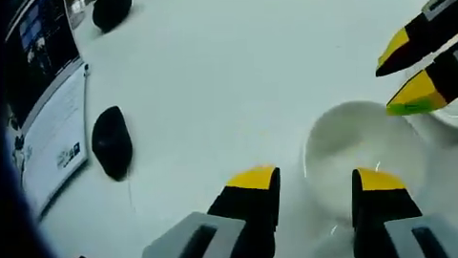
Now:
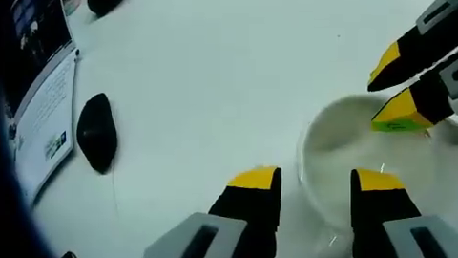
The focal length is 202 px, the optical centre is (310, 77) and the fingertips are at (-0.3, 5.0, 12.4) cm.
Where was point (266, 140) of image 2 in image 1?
[271, 144]
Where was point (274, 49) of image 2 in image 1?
[276, 61]
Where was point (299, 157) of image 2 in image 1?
[302, 157]
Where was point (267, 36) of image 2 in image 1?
[270, 49]
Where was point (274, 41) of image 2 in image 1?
[276, 53]
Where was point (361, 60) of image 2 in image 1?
[358, 67]
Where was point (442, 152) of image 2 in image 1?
[437, 151]
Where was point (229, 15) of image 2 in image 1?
[233, 30]
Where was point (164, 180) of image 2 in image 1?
[177, 185]
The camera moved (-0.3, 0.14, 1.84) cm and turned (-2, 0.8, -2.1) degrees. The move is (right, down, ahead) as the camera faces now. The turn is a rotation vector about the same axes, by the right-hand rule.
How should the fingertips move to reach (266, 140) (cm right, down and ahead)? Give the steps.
In image 1: (271, 144)
Lens distortion: small
With the camera's turn undone = (271, 144) rotated by (2, -0.8, 2.1) degrees = (266, 135)
Disparity in y = 135 − 140 = -5 px, too small to triangulate
Depth ≈ 17.8 cm
Right of the camera ≈ -4.1 cm
Down from the camera ≈ 5.8 cm
From the fingertips = (right, down, depth) − fingertips = (-4.1, 5.8, 17.8) − (-0.3, 5.0, 12.4) = (-3.8, 0.8, 5.4) cm
Would closing now pinch that exact spot? no
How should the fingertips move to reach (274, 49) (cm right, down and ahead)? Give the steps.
In image 1: (276, 61)
Lens distortion: small
With the camera's turn undone = (276, 61) rotated by (2, -0.8, 2.1) degrees = (274, 53)
Disparity in y = 53 − 49 = 4 px, too small to triangulate
Depth ≈ 25.8 cm
Right of the camera ≈ -4.7 cm
Down from the camera ≈ -3.7 cm
From the fingertips = (right, down, depth) − fingertips = (-4.7, -3.7, 25.8) − (-0.3, 5.0, 12.4) = (-4.4, -8.7, 13.4) cm
Would closing now pinch that exact spot? no
